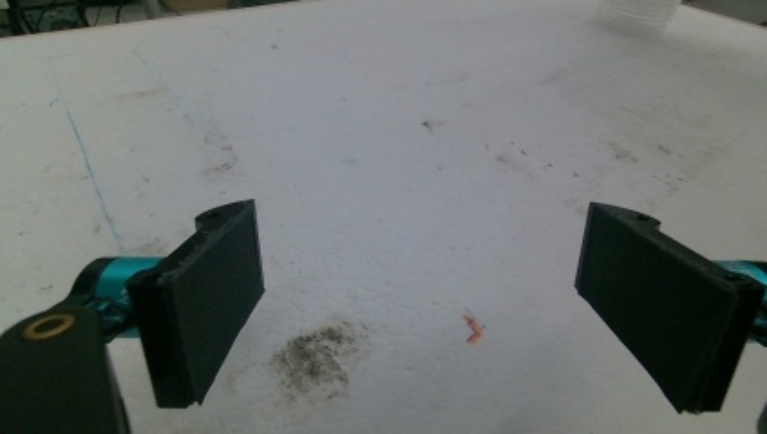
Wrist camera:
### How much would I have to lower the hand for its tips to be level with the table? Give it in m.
~0.041 metres

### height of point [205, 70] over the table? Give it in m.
~0.000 metres

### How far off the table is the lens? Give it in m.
~0.124 metres

